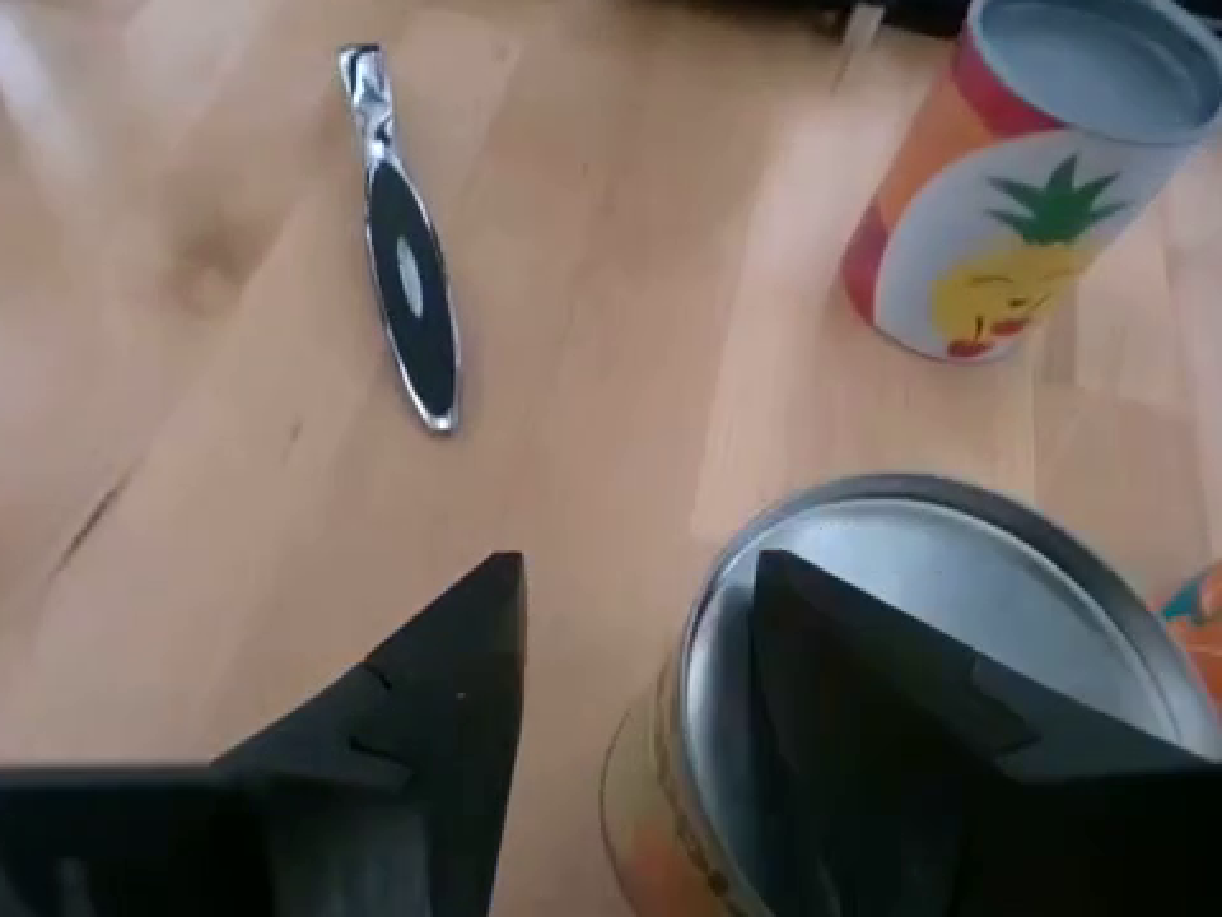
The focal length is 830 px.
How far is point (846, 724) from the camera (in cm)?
8.0
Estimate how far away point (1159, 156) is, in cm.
18.1
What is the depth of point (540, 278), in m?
0.255
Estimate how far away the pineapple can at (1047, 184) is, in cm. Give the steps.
True size ~ 5.9 cm
Edge pixels: (940, 80), (1108, 243)
Size in pixels = sqrt((1108 - 940)**2 + (243 - 80)**2) = 234 px
Depth = focal length * true size / size in pixels = 830 * 5.9 / 234 = 20.9 cm
